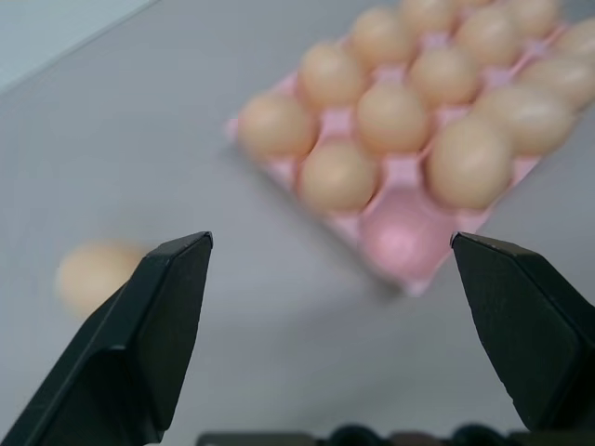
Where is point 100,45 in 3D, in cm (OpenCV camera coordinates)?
(-14.9, -13.6, 27.3)

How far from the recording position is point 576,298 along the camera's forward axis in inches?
2.59

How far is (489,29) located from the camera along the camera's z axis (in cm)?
21.3

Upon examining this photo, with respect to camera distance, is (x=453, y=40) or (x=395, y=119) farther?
(x=453, y=40)

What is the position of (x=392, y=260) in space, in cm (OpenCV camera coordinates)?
(4.8, 1.9, 18.9)

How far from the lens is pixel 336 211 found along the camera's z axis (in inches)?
6.73

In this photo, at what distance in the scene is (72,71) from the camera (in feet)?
0.852

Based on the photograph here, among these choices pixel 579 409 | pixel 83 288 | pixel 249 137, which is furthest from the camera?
pixel 249 137

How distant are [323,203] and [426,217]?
0.057m

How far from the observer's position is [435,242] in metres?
0.188

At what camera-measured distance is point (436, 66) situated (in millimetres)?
195

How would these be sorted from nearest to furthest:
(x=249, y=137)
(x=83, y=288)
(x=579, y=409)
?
(x=579, y=409) → (x=83, y=288) → (x=249, y=137)

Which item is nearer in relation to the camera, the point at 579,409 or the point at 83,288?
the point at 579,409

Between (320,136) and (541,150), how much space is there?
0.111 m

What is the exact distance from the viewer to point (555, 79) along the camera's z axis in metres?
0.197

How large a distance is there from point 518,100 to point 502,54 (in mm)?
52

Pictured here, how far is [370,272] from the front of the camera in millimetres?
191

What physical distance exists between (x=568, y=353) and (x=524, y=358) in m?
0.012

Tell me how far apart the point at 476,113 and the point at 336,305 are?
12.3 centimetres

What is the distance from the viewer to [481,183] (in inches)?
6.56

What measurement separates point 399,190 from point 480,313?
9.9 cm

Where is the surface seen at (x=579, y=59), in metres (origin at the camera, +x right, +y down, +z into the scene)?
(0.154, -0.091, 0.199)
